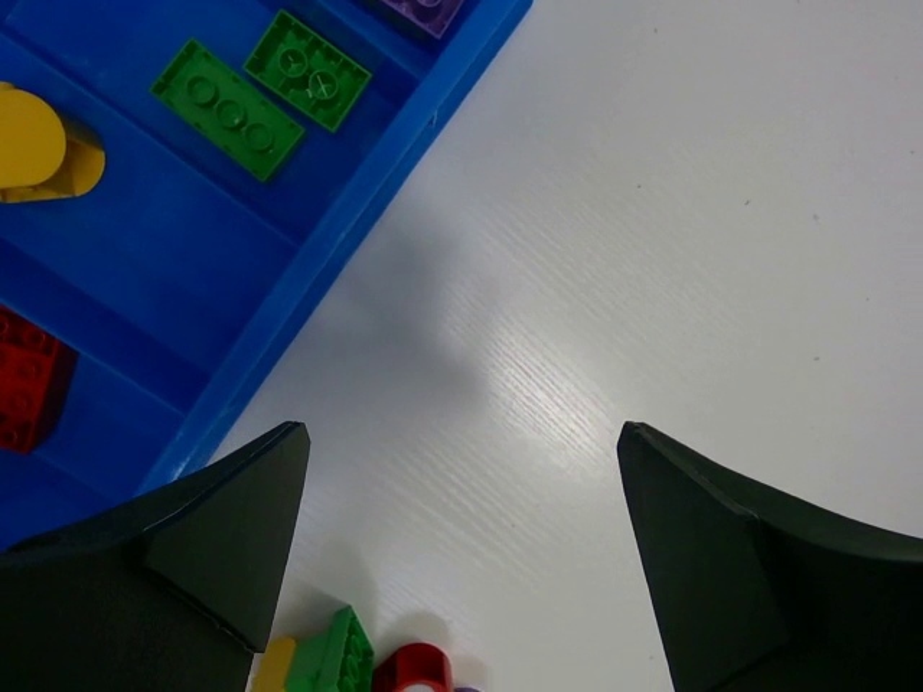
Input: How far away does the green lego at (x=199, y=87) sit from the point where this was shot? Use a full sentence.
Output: From the lens, the green lego at (x=199, y=87) is about 257 millimeters away.
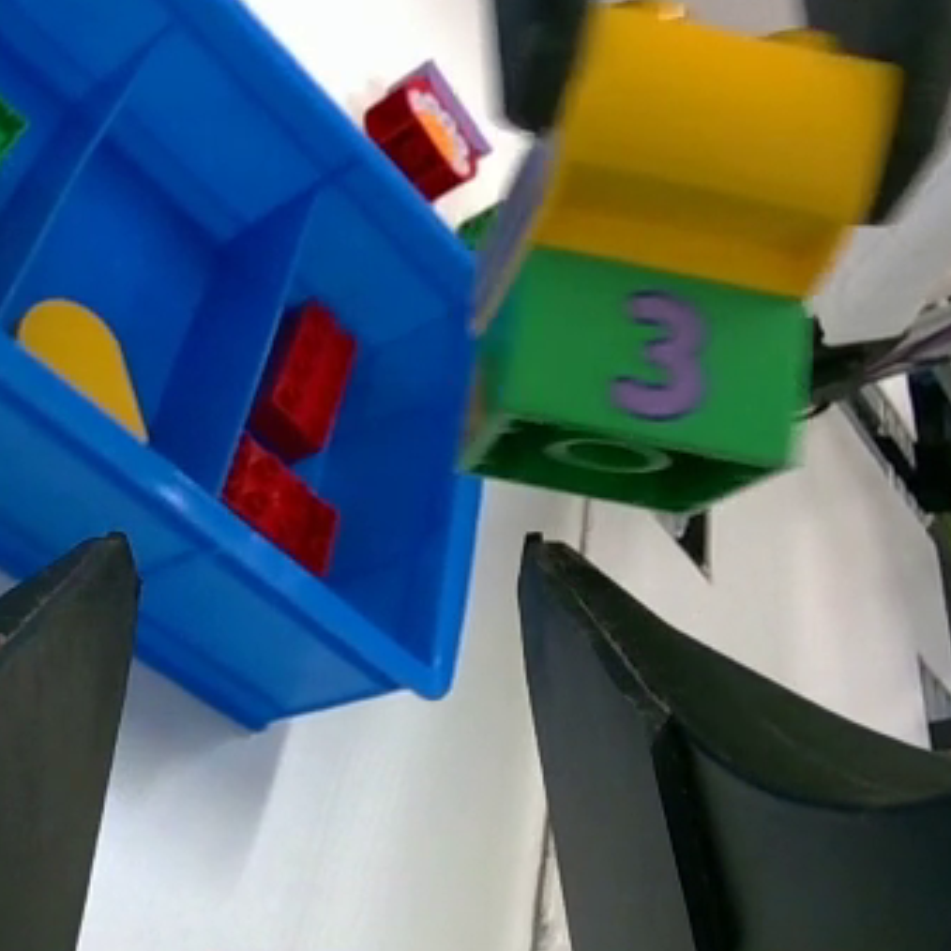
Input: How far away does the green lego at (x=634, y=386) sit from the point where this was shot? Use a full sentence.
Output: From the lens, the green lego at (x=634, y=386) is about 116 millimeters away.
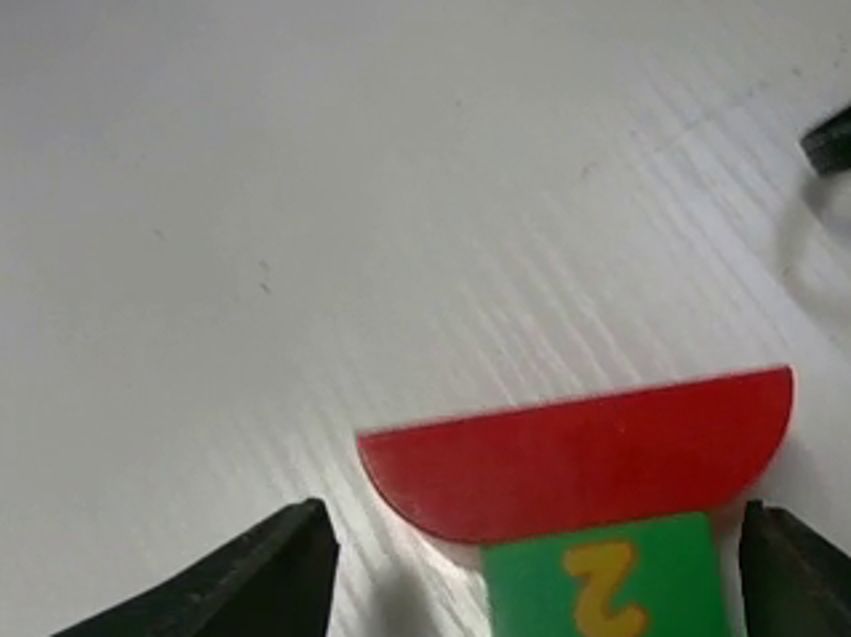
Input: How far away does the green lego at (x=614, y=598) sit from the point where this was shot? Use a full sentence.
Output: From the lens, the green lego at (x=614, y=598) is about 140 millimeters away.
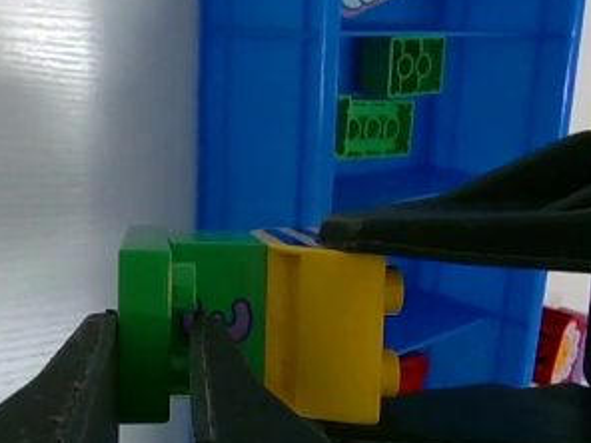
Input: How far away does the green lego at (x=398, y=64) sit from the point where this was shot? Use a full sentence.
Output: From the lens, the green lego at (x=398, y=64) is about 417 millimeters away.
